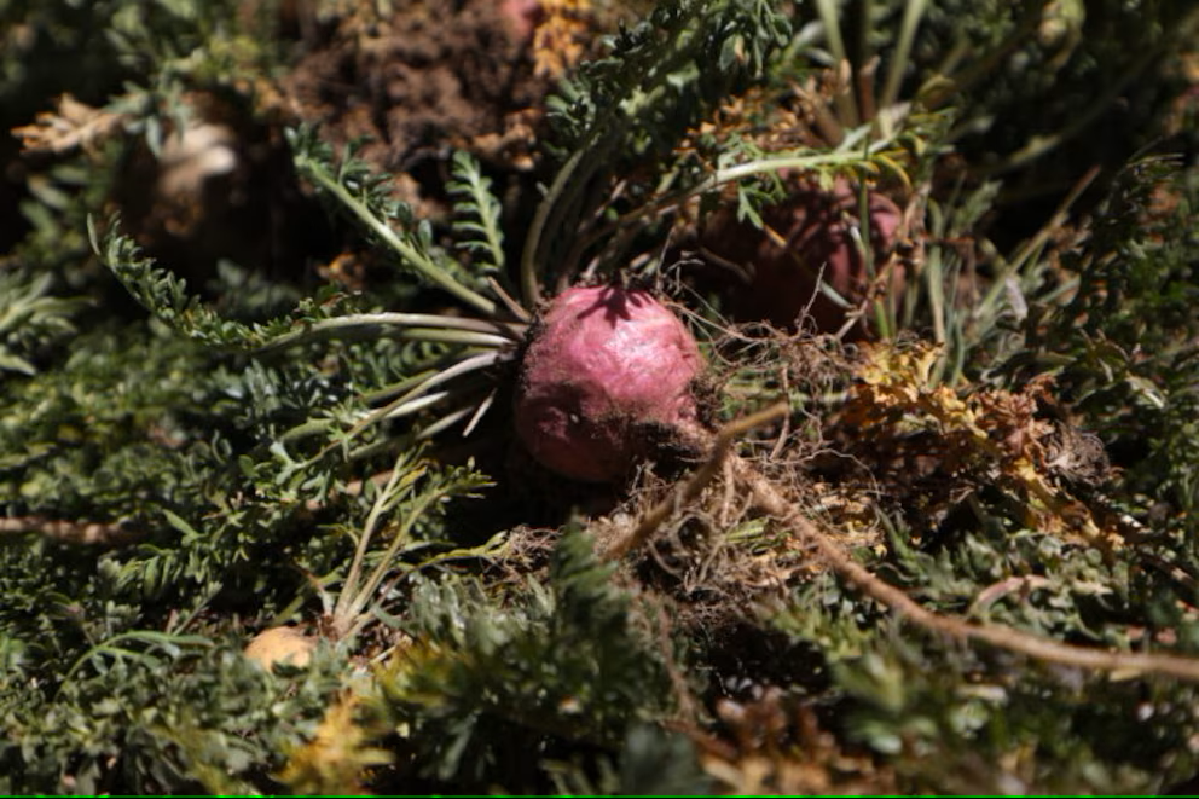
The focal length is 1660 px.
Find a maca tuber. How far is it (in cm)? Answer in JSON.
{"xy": [806, 256], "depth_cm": 47.4}
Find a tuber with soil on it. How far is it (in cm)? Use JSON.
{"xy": [603, 381], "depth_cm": 42.8}
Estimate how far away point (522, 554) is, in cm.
42.7
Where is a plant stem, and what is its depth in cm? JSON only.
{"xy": [397, 239], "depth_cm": 44.8}
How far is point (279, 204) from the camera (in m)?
0.539
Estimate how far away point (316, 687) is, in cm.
38.5
